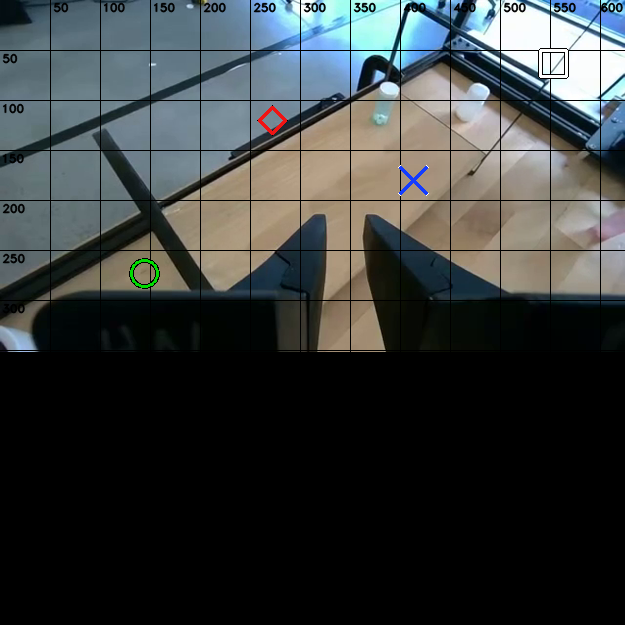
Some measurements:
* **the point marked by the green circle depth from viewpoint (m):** 0.37
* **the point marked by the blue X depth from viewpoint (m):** 0.42
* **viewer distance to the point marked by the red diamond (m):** 1.74
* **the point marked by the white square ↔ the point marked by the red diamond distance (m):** 1.86
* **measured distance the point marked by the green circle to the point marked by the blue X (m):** 0.35
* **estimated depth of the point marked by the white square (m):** 2.04
